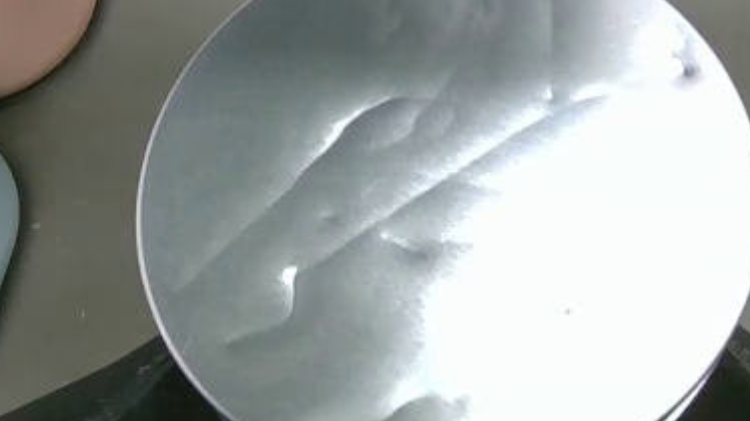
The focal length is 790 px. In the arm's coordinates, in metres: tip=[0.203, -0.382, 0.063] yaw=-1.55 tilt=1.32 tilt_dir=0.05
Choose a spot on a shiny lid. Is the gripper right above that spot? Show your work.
Shiny lid: pixel (452, 189)
Going straight down, the gripper lands at: (456, 322)
Error right in the picture ~ 0.008 m
Error up in the picture ~ 0.000 m
Picture right, in the arm's axes = (cos(yaw), sin(yaw)) = (cos(-1.55), sin(-1.55)) = (0.021, -1.000)
Picture up, in the arm's axes = (-sin(yaw), cos(yaw)) = (1.000, 0.021)
Move = error right * picture right + error up * picture up = 0.008 * (0.021, -1.000) + 0.000 * (1.000, 0.021) = (0.000, -0.008) m
New position = tip + move = (0.203, -0.382) + (0.000, -0.008) = (0.203, -0.390) m
Length of the move = sqrt(0.000**2 + (-0.008)**2) = 0.008 m
Lined up (within 0.02 m)? 0.008 < 0.02, so yes
